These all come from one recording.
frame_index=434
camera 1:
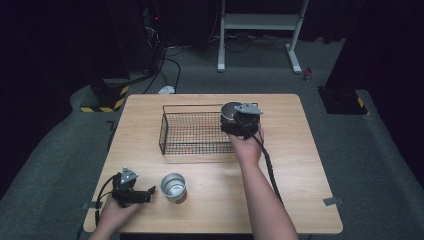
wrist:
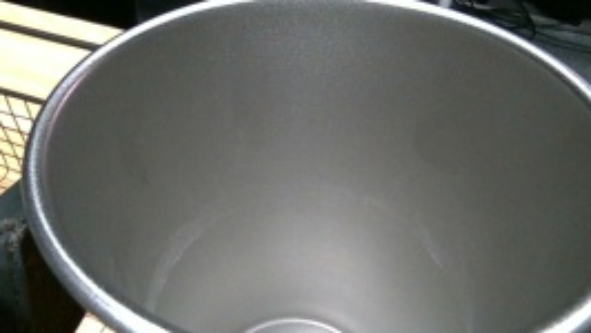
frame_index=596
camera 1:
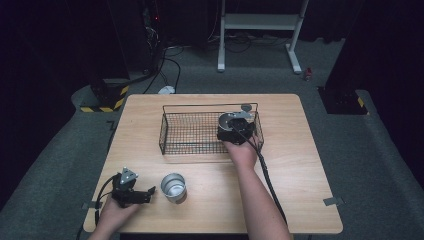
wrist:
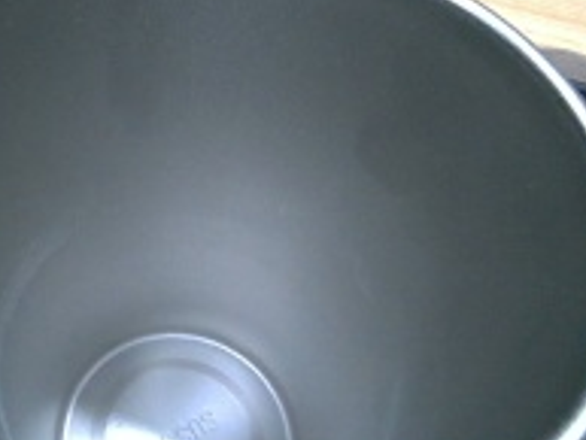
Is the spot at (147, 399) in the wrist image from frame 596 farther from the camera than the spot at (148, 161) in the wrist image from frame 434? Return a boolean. true
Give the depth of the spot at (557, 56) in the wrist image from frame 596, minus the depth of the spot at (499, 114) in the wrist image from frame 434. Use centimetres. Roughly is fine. 19 centimeters
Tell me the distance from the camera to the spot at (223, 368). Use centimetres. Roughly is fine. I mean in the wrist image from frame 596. roughly 15 centimeters
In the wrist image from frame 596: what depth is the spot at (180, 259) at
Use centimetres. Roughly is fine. roughly 13 centimeters
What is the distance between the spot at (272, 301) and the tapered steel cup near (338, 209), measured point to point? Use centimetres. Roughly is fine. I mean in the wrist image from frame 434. roughly 4 centimeters
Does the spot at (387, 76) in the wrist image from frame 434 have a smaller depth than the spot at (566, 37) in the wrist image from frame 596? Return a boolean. true
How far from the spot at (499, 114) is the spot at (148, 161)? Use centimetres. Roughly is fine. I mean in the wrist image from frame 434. roughly 7 centimeters
